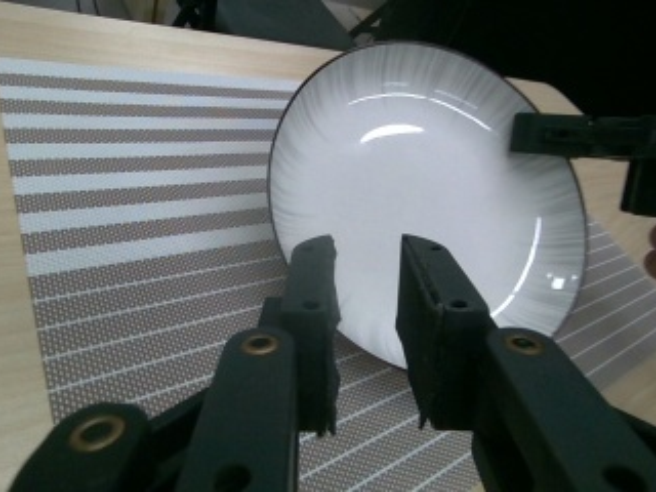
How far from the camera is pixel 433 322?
7.8 cm

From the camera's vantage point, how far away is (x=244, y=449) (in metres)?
0.051

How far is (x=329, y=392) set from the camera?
0.080 m

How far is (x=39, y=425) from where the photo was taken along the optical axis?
0.496 feet

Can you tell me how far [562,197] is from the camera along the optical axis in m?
0.260

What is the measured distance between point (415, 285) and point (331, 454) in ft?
0.410

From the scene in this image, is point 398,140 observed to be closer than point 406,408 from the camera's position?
No

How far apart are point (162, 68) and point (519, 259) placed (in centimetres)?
26.1

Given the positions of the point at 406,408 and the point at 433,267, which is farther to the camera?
the point at 406,408

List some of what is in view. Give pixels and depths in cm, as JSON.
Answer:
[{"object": "plate", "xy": [421, 193], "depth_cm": 25.5}]

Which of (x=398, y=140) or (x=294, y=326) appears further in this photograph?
(x=398, y=140)

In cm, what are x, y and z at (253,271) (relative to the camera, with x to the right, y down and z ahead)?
(-3.8, 1.3, 22.7)

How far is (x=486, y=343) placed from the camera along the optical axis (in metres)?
0.072

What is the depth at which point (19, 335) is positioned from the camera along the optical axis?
16.6 centimetres

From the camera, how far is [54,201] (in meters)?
0.205

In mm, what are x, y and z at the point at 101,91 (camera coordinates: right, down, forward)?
(-135, -92, 262)

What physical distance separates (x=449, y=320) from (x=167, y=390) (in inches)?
5.43
